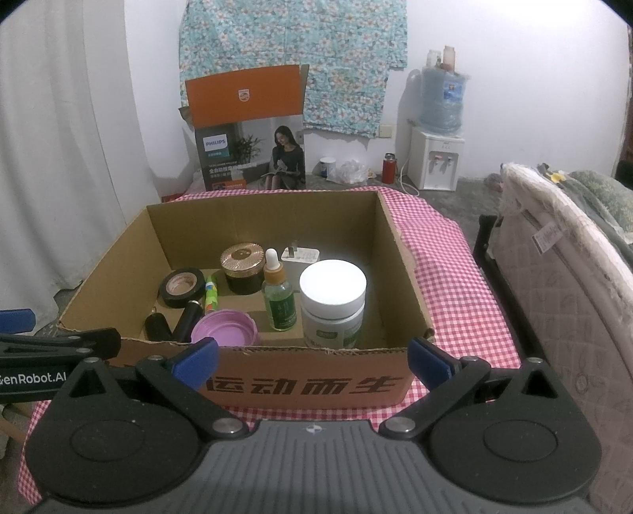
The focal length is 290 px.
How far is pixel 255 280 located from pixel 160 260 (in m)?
0.144

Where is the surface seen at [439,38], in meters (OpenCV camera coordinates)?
(0.723, -1.338, 1.209)

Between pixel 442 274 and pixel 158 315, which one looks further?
pixel 442 274

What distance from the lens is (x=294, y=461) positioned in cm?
4.3

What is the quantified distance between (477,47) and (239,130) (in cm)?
151.5

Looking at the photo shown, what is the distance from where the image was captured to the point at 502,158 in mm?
1651

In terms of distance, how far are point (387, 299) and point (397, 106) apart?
165.2 cm

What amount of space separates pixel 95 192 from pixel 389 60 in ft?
5.461

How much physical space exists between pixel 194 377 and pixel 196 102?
43.43 inches

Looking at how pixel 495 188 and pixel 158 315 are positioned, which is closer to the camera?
pixel 158 315

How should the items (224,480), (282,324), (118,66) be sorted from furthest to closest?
(118,66), (282,324), (224,480)

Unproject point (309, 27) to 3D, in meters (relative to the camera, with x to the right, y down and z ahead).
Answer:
(-0.031, -1.332, 1.228)

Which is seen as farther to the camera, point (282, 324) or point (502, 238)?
point (502, 238)

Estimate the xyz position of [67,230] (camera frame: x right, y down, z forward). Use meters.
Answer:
(-1.073, -0.167, 0.945)

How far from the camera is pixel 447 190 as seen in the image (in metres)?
1.626

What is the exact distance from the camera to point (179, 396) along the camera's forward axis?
62mm

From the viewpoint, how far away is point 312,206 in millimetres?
343

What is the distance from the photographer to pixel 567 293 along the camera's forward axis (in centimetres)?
40.7

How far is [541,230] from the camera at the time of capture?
47.2cm

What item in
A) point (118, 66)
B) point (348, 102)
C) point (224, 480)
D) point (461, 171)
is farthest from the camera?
point (461, 171)

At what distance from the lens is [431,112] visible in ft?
4.554

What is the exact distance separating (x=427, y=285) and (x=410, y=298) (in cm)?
16.1

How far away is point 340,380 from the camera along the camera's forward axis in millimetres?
202
